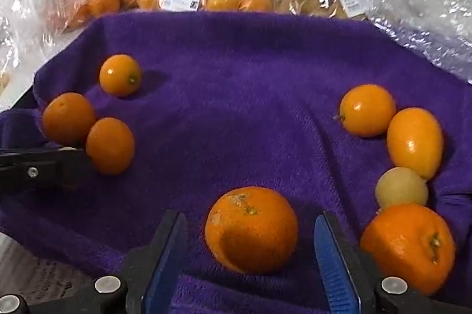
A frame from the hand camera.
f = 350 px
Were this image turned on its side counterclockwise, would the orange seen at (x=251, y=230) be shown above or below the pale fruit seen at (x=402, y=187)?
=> below
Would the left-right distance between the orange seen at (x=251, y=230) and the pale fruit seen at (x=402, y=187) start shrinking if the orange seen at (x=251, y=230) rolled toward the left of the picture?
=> no
